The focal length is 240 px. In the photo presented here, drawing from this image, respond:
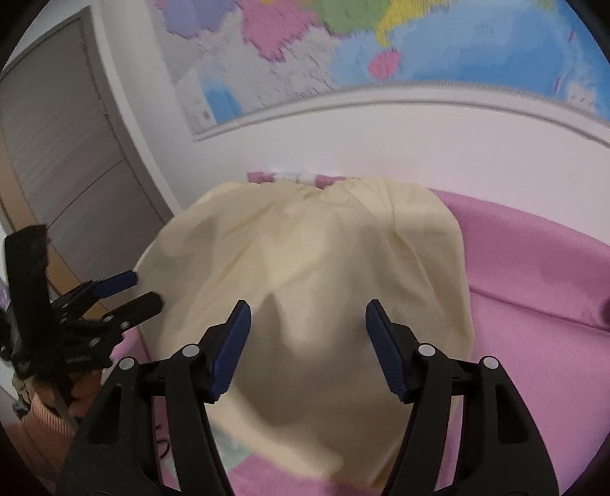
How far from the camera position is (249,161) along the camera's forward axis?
40.1cm

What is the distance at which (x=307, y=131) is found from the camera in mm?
273

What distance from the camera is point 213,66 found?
0.918ft

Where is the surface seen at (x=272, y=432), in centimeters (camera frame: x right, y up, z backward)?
(-1.7, -9.5, -9.7)

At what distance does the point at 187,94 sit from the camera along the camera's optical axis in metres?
0.38

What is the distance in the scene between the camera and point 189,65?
30.6 cm

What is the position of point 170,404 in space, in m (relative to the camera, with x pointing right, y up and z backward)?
(-0.037, -0.042, -0.048)

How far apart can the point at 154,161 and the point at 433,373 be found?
1.24m

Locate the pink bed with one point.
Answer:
(533,274)

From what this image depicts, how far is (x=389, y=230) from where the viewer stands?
176 millimetres

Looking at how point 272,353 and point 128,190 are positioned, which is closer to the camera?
point 272,353

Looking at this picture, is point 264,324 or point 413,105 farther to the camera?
point 413,105

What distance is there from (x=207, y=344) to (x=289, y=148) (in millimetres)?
297

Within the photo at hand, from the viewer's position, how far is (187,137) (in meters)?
0.51

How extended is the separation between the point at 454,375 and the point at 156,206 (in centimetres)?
130.8

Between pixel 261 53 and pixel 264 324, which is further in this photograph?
pixel 261 53

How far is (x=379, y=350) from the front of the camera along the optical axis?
91mm

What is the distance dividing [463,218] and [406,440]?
20.2cm
